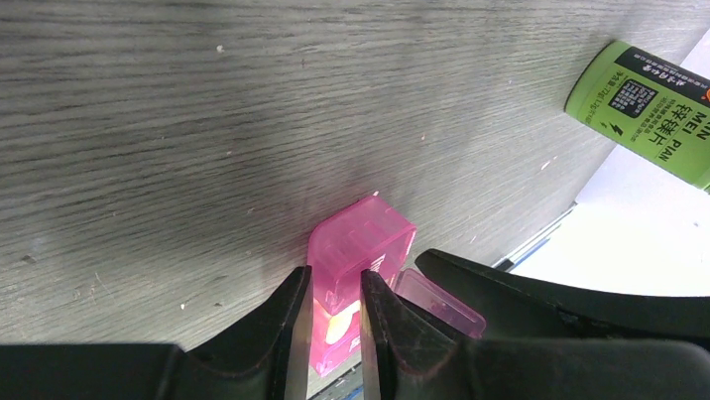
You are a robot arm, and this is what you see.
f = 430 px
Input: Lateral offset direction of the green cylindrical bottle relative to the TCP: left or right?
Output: right
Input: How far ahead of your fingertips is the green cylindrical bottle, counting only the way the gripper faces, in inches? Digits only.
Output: 3.8
